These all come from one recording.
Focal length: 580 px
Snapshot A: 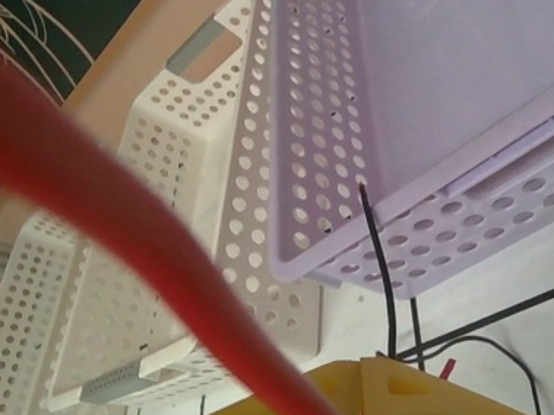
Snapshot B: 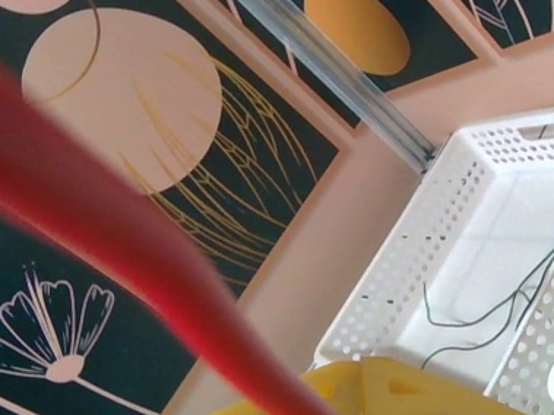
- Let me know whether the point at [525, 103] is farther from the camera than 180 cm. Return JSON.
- {"estimate": false}
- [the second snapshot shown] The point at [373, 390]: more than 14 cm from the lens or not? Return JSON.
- {"estimate": false}
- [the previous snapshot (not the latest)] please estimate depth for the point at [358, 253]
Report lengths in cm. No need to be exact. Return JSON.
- {"estimate_cm": 25}
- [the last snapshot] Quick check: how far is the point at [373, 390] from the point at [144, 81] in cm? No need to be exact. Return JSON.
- {"estimate_cm": 77}
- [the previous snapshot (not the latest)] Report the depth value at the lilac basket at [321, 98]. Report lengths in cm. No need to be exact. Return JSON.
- {"estimate_cm": 35}
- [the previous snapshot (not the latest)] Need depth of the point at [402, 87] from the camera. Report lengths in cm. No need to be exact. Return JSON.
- {"estimate_cm": 37}
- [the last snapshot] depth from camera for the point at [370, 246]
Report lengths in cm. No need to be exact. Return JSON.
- {"estimate_cm": 92}
